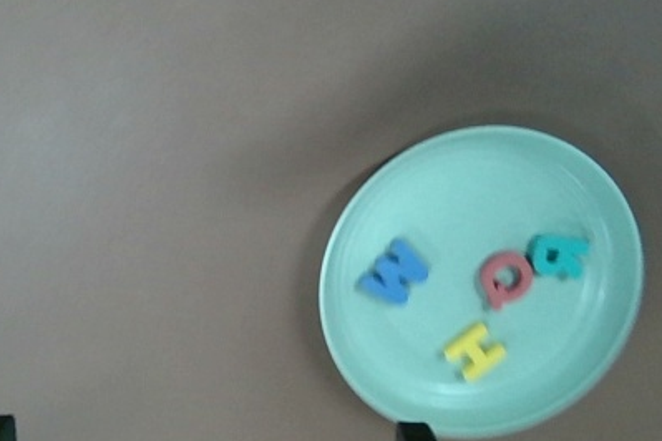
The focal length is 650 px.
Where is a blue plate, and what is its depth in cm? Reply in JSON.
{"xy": [468, 194], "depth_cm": 40.4}
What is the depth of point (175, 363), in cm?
43.1
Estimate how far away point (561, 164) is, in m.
0.39
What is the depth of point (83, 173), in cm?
40.1
